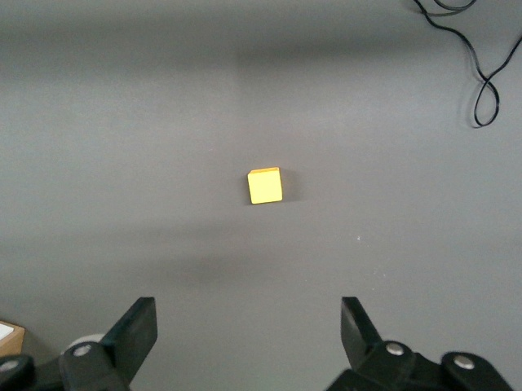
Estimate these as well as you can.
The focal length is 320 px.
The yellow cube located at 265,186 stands 5.2 cm high.
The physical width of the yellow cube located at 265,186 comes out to 5.1 cm.
